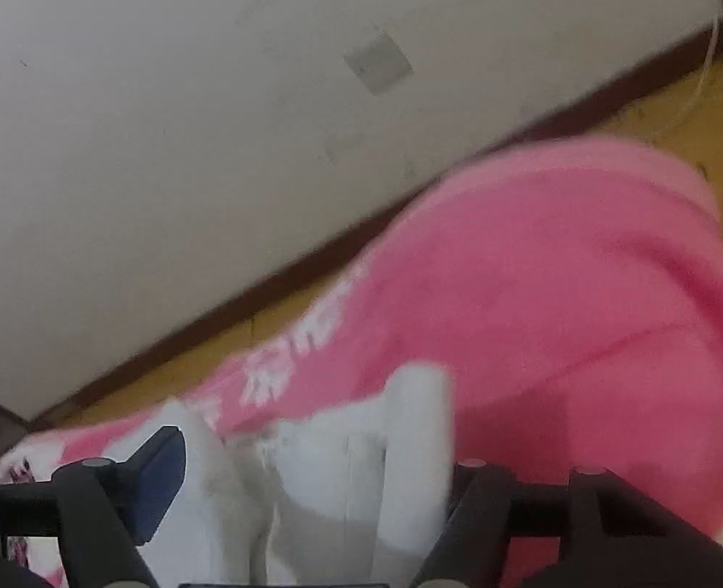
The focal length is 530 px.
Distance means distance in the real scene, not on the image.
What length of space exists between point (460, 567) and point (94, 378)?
5.381ft

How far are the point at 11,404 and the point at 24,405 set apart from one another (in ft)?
0.20

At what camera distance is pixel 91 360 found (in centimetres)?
140.5

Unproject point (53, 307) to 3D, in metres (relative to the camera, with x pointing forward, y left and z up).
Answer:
(1.225, 0.779, -0.030)

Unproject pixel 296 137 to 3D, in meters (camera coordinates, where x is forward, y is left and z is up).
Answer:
(0.956, 0.113, 0.286)

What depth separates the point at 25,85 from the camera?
794 millimetres

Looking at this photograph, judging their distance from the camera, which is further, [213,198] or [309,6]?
[213,198]

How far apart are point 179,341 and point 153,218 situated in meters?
0.37

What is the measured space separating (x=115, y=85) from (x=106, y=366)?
89.5cm

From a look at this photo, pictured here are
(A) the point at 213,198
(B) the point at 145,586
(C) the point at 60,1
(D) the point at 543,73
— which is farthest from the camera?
(A) the point at 213,198

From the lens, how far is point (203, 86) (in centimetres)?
86.0

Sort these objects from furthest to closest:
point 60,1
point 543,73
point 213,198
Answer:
1. point 213,198
2. point 543,73
3. point 60,1

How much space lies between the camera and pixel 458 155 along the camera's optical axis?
1.00 meters

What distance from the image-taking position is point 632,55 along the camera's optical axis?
82.9cm

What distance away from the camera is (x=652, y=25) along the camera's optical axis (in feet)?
2.56

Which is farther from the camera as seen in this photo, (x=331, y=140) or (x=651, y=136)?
(x=331, y=140)

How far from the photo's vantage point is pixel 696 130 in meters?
0.72

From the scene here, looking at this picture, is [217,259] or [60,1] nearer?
[60,1]

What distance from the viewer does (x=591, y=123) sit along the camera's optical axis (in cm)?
87.8

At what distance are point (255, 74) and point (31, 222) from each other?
1.985ft

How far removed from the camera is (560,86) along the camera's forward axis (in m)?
0.88

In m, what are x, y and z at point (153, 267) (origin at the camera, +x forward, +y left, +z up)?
(1.163, 0.466, 0.063)

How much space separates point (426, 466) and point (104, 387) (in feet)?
5.19
